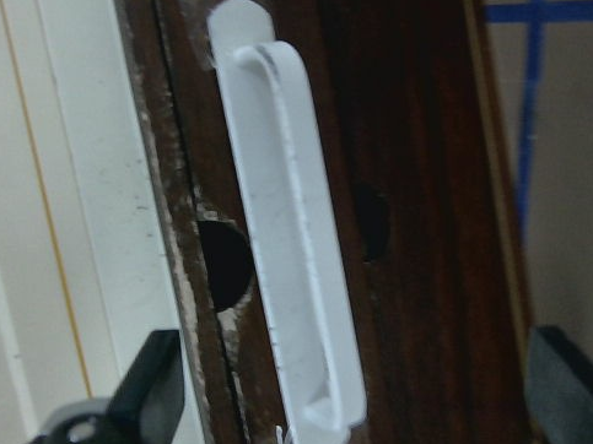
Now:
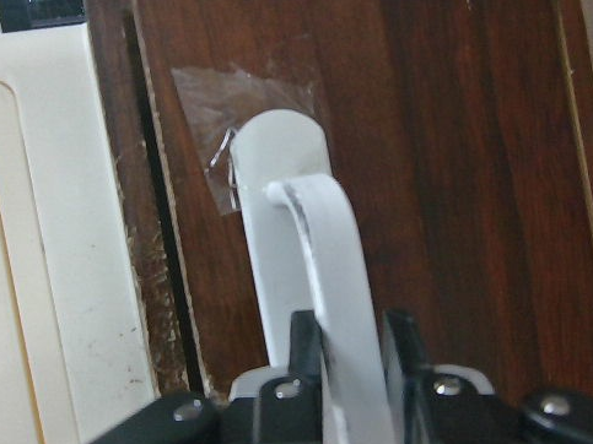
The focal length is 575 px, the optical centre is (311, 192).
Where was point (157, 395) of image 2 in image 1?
[166, 218]
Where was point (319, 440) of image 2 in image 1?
on the gripper
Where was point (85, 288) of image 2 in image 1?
[95, 120]
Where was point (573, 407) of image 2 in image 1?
on the gripper
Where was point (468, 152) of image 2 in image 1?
[400, 33]
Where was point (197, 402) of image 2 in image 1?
on the gripper
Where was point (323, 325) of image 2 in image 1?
moved
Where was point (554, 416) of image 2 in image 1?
on the gripper
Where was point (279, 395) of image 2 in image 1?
on the gripper
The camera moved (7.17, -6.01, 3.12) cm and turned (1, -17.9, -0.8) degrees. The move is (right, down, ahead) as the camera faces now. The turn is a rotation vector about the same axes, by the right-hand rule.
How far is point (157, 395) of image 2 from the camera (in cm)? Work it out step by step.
In image 1: (166, 218)
Lens distortion: small
Corrected for the turn = (166, 218) rotated by (-1, 17.9, 0.8) degrees = (348, 227)
Disparity in x = 348 − 157 = 191 px
Pixels from centre = 348 − 311 = 37 px
Depth = (focal length × move right − pixels from centre × move ahead) ÷ disparity = (575 × 7.17 − 37 × 3.12) ÷ 191 = (4122.75 − 115.44) ÷ 191 = 4007.31 ÷ 191 = 21.0 cm
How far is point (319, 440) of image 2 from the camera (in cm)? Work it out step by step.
In image 1: it moves with the camera, so can't triangulate
Depth by eye ≈ 8.6 cm
